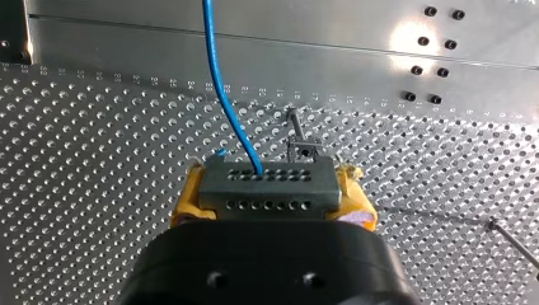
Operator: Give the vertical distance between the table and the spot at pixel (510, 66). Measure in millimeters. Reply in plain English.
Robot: It's 0 mm up.
